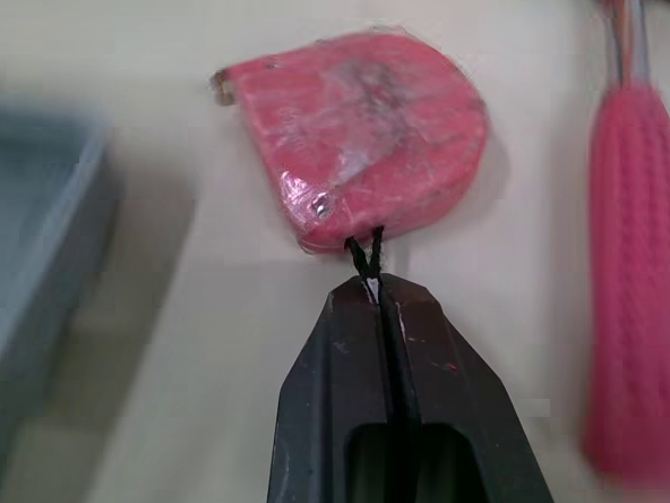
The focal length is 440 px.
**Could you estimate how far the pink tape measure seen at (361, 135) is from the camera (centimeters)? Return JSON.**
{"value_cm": 10.1}

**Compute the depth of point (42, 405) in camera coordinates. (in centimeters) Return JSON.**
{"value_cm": 8.3}

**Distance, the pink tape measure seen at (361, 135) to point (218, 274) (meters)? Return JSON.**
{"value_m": 0.044}

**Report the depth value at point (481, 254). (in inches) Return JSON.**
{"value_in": 3.9}

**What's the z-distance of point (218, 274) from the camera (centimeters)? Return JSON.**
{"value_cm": 9.7}

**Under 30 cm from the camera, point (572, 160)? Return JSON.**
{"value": true}

